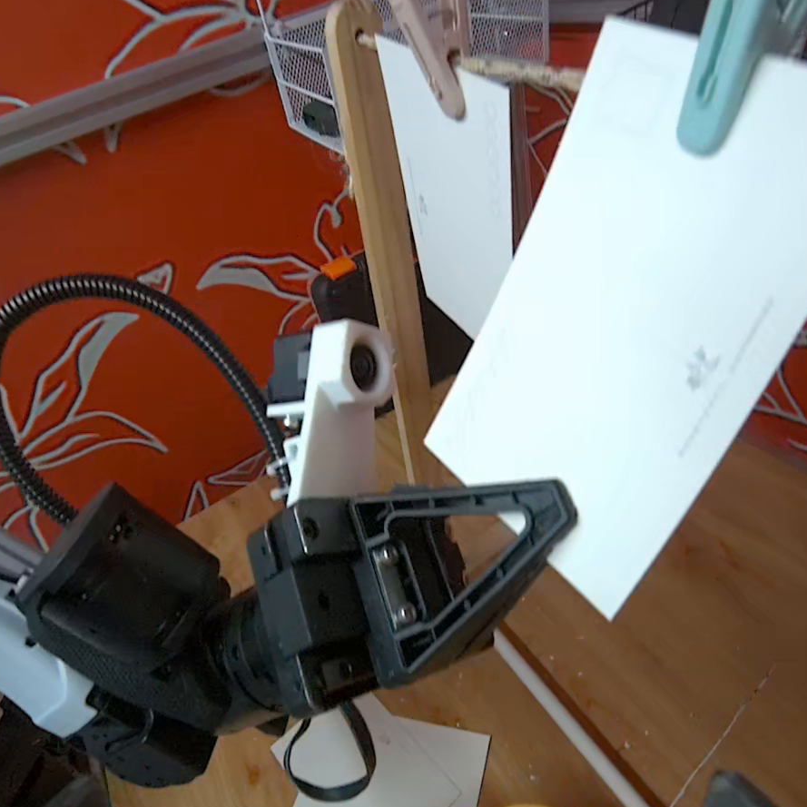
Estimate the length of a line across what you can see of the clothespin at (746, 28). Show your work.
True size ≈ 2.3 cm
Opposite edges: (707, 11), (792, 49)
Apparent size = √((792 - 707)² + (49 - 11)²) = 93 px
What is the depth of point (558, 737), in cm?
48.8
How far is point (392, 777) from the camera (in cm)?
49.3
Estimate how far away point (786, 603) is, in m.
0.528
